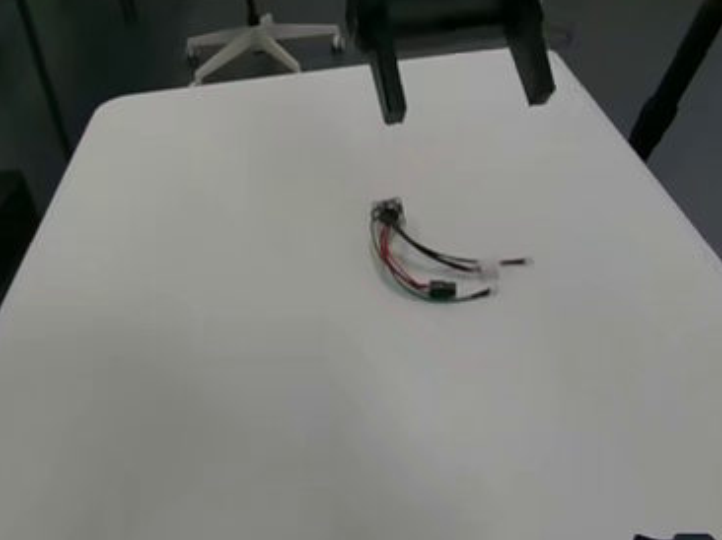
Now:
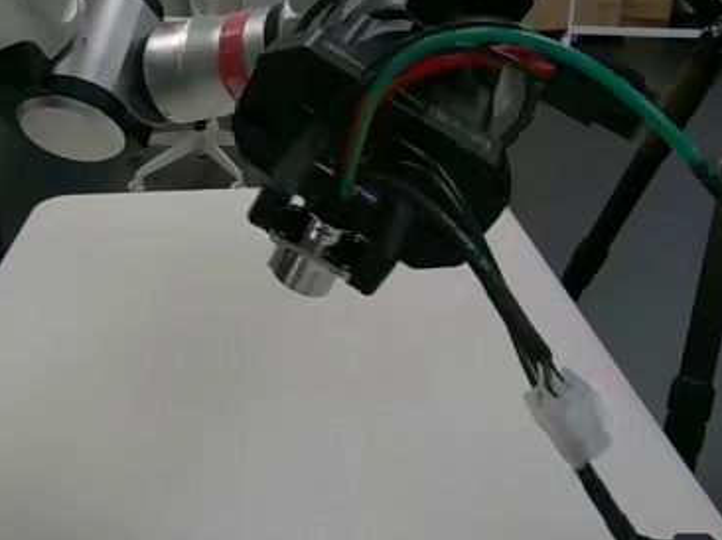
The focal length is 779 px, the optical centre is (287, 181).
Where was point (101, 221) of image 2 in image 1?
[160, 118]
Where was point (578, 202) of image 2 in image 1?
[649, 64]
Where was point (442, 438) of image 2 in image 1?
[507, 295]
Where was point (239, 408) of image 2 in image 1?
[306, 281]
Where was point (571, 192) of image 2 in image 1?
[641, 55]
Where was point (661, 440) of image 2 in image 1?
out of view
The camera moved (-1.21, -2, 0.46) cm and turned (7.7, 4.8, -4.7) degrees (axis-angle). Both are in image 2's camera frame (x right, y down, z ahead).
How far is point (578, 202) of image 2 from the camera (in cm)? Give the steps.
Match in image 1: (649, 64)
Lens distortion: small
Corrected for the turn = (649, 64) rotated by (-7.7, -4.8, 4.7) degrees = (574, 198)
Parallax in x = 574 - 578 = -4 px, too small to triangulate
Depth by eye ≈ 308.6 cm
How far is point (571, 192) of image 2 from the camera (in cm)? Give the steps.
Match in image 1: (641, 55)
Lens distortion: small
Corrected for the turn = (641, 55) rotated by (-7.7, -4.8, 4.7) degrees = (566, 189)
Parallax in x = 566 - 571 = -5 px, too small to triangulate
Depth by eye ≈ 318.9 cm
